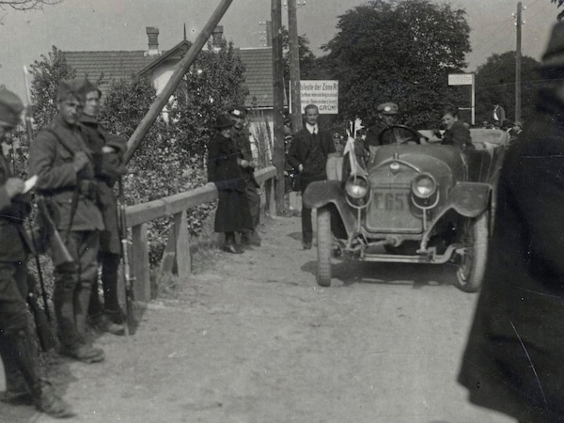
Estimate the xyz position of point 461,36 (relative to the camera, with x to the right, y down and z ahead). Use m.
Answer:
(2.23, -2.18, 9.80)

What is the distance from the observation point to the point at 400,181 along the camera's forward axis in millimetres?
7738

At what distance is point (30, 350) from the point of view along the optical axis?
163 inches

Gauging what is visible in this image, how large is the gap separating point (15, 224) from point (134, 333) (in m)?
1.96

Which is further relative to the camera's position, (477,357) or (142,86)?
(142,86)

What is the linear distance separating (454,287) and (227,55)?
13.6 m

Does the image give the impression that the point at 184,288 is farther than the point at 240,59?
No

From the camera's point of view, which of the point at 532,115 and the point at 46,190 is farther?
the point at 46,190

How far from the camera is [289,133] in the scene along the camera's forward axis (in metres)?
20.9

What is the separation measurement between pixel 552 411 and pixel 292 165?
810 cm

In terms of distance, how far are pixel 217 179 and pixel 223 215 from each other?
445 mm

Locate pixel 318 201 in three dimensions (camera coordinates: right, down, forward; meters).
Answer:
(0.37, -0.10, 7.94)

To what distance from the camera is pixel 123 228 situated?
18.5 feet

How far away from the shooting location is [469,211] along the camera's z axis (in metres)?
7.42

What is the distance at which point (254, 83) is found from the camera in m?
32.8

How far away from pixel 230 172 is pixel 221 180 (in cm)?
16

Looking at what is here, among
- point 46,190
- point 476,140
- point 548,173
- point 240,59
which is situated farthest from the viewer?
point 240,59

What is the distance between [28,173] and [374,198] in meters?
3.89

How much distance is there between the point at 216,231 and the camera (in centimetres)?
935

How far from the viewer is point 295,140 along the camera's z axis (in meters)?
10.4

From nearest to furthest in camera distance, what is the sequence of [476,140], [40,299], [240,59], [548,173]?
1. [548,173]
2. [40,299]
3. [476,140]
4. [240,59]

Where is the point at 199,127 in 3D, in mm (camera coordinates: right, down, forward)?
(-2126, -2175, 20113)

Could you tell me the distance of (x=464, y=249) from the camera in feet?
24.9
